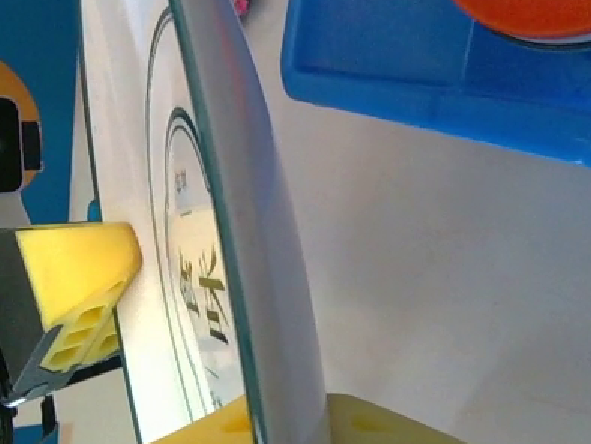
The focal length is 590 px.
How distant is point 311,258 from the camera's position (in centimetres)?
42.1

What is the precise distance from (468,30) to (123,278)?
0.641ft

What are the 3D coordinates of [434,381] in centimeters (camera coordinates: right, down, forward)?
(7.3, 8.4, 30.9)

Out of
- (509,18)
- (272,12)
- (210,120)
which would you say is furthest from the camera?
(272,12)

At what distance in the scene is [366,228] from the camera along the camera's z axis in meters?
0.362

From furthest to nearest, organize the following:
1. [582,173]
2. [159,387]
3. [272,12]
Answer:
[272,12]
[582,173]
[159,387]

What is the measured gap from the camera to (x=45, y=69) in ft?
1.953

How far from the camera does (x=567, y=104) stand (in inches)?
9.27

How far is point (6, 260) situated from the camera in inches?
7.79

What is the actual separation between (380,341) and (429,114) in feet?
0.685

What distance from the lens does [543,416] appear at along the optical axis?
247 mm

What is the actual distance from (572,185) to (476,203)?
0.054 m

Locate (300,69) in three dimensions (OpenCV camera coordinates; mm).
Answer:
(2, -64, 246)

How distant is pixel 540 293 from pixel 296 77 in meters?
0.138

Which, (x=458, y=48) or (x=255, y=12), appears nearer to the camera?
(x=458, y=48)

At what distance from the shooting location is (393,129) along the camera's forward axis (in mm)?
342

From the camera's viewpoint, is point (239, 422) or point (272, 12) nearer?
point (239, 422)

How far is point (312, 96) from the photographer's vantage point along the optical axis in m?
0.233

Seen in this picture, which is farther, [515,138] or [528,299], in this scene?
[528,299]

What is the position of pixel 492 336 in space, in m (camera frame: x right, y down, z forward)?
(0.092, 0.053, 0.273)

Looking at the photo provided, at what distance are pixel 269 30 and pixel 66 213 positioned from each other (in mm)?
309

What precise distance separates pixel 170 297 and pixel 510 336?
0.168 m

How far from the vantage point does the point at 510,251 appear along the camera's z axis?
26.5 cm
